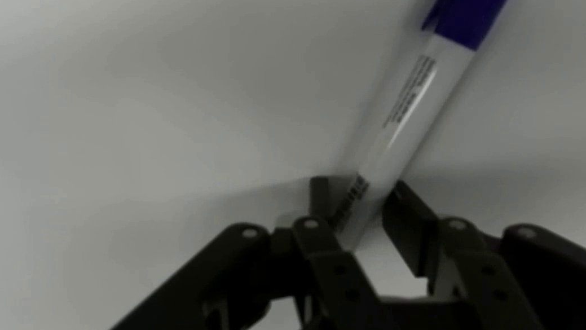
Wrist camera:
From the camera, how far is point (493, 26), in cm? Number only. 14.3
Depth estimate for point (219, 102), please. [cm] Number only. 15.4
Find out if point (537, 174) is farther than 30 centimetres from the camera No
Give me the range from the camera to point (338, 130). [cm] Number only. 15.9
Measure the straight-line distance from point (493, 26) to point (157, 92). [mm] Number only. 121
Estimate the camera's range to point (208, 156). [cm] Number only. 16.3
